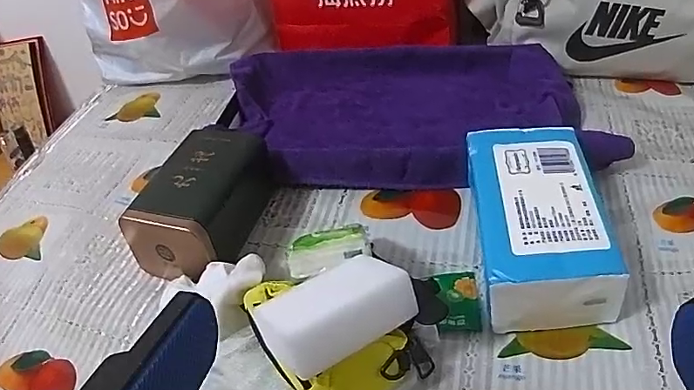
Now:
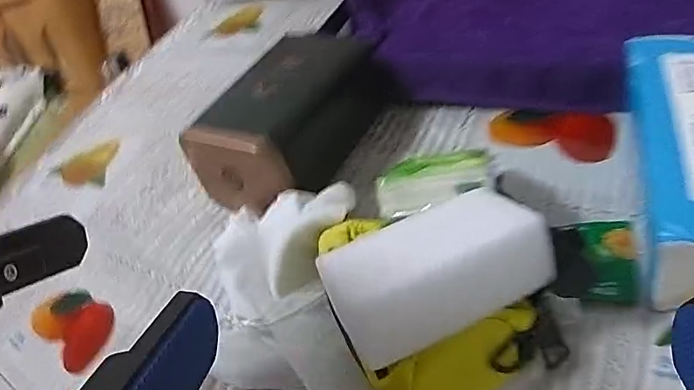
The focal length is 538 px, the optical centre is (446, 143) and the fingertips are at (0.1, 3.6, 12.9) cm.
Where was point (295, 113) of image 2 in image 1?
[212, 199]
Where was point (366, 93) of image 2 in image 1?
[261, 178]
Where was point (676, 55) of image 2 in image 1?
[504, 145]
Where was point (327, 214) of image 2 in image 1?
[249, 278]
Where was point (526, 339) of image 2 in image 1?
[403, 356]
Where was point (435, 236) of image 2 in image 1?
[334, 288]
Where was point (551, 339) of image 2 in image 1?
[421, 356]
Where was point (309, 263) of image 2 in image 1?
[241, 314]
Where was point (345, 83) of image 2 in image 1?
[247, 171]
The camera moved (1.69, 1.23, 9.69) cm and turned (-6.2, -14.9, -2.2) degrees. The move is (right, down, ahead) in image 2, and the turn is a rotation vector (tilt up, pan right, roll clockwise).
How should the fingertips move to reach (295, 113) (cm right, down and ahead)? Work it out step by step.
Match in image 1: (212, 199)
Lens distortion: too large to triangulate
Estimated depth ≈ 30.0 cm
Right of the camera ≈ -8.7 cm
Down from the camera ≈ -1.7 cm
Offset = (right, down, depth) - fingertips = (-8.7, -1.7, 30.0) - (0.1, 3.6, 12.9) = (-8.8, -5.3, 17.1) cm
Is that point where the fingertips would close? no
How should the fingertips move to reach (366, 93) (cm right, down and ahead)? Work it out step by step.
Match in image 1: (261, 178)
Lens distortion: too large to triangulate
Estimated depth ≈ 35.9 cm
Right of the camera = (x - centre x) · depth / focal length = (366 - 446) · 35.9 / 538 = -5.3 cm
Down from the camera = (y - centre y) · depth / focal length = (93 - 143) · 35.9 / 538 = -3.3 cm
Offset = (right, down, depth) - fingertips = (-5.3, -3.3, 35.9) - (0.1, 3.6, 12.9) = (-5.4, -6.9, 23.0) cm
Is that point where the fingertips would close? no
